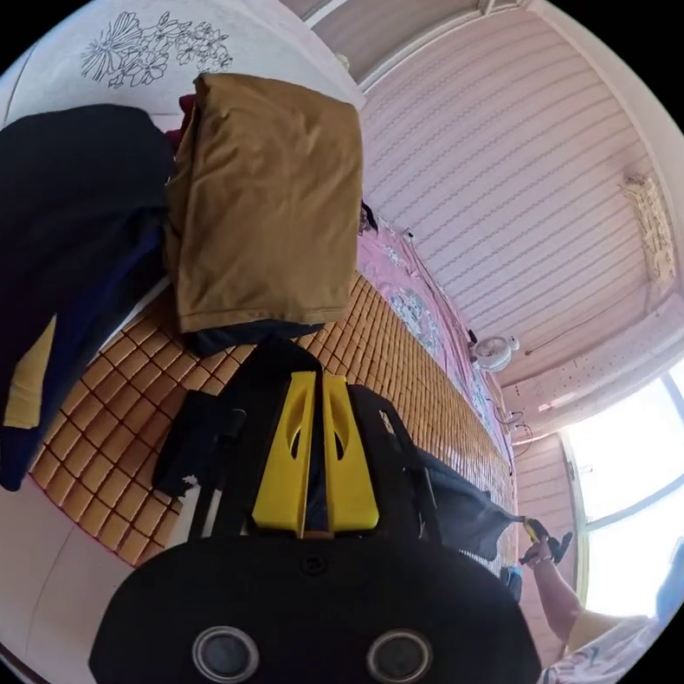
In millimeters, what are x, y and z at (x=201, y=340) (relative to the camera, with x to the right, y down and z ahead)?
(-179, -5, 281)

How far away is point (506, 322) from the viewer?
1988 millimetres

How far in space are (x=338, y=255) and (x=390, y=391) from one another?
0.390 m

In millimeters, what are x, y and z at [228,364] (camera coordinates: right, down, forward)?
(-167, 30, 334)

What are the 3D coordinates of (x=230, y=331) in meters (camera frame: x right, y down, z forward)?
(-0.145, -0.017, 0.300)

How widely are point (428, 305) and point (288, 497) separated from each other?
1.367m

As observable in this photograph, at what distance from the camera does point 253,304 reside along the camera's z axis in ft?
0.924

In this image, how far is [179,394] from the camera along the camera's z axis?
262 mm

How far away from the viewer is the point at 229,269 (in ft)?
0.806

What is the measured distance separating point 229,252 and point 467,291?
7.015ft

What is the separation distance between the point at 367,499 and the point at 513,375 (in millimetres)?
2826

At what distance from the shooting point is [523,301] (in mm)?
1829

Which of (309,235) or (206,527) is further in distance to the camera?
(309,235)

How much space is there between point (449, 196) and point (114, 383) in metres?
2.079

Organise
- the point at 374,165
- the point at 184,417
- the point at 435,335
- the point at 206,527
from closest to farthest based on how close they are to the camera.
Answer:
the point at 206,527
the point at 184,417
the point at 435,335
the point at 374,165

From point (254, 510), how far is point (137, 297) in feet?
1.010

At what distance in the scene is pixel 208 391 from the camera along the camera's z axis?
291mm

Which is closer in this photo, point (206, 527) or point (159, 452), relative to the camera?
point (206, 527)

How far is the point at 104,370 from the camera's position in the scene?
0.203m

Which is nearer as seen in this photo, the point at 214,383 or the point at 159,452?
the point at 159,452

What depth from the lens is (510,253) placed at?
1.656 m

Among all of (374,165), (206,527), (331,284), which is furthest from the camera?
(374,165)

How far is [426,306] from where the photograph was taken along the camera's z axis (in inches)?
50.31
